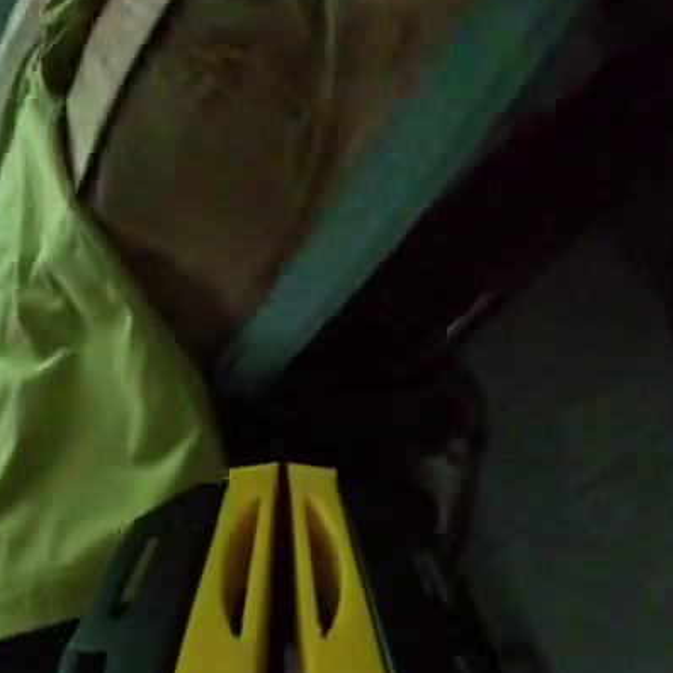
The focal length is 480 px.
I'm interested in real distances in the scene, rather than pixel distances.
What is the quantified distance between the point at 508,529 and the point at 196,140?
0.57 m

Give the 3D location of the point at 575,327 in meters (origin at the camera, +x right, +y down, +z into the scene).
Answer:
(0.314, -0.028, 0.602)

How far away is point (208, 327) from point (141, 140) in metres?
0.12

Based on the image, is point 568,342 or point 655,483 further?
point 568,342

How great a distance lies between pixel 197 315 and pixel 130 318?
0.05 m

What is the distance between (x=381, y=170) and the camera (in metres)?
0.24

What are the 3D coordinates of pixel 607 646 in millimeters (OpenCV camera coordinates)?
(348, 344, 441)

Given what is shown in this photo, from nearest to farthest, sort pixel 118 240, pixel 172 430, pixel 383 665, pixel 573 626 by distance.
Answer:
pixel 383 665 < pixel 172 430 < pixel 118 240 < pixel 573 626

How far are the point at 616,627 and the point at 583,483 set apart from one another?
0.606 feet

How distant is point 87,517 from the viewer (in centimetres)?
21.3

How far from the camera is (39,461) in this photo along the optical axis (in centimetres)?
23.9

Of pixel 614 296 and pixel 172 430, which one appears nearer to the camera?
pixel 172 430

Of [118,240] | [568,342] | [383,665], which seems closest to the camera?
[383,665]

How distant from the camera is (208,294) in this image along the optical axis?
290 millimetres

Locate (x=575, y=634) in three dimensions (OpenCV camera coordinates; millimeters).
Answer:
(315, 345, 472)

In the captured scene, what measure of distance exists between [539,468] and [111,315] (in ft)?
1.77

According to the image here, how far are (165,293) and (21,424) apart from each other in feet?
0.39

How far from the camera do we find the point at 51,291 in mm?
286

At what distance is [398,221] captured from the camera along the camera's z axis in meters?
0.26

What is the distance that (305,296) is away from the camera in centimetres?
28.9

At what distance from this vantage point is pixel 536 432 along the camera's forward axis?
0.59 m

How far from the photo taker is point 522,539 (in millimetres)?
560

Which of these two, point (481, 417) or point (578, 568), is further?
point (481, 417)
